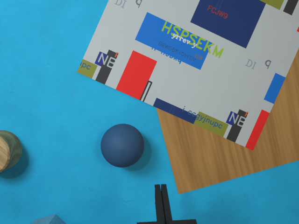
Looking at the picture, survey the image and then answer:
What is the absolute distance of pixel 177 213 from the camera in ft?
0.841

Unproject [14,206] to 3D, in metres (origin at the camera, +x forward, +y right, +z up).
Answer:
(0.246, -0.143, -0.100)

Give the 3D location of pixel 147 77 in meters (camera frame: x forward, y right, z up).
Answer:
(0.249, -0.002, 0.037)

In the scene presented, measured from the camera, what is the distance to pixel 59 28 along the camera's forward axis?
0.243 m

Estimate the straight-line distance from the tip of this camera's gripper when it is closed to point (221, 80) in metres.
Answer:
0.153

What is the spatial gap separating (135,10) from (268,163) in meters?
0.222

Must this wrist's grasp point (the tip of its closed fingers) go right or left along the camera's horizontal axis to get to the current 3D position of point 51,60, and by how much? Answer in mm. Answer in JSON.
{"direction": "left", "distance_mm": 110}

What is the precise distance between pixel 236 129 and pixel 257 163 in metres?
0.046

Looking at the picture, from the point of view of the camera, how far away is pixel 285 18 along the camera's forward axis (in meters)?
0.256

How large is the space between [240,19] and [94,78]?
170mm

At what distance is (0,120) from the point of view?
242 millimetres

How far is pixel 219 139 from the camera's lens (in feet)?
0.839

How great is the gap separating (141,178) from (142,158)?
0.87 inches

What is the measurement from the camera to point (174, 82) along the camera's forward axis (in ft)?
0.822

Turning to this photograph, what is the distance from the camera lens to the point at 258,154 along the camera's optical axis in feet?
0.849

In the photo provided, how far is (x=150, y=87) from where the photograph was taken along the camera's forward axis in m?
0.249

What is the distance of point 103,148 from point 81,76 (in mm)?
83

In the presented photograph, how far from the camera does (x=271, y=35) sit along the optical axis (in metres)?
0.255

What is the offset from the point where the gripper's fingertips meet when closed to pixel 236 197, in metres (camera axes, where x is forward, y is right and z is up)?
(0.109, 0.090, -0.044)

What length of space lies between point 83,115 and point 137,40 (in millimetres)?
98

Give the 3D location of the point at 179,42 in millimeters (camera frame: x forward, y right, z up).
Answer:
(250, 32, 75)

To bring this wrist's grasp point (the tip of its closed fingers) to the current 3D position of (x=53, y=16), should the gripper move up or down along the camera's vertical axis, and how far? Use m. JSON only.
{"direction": "up", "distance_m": 0.152}
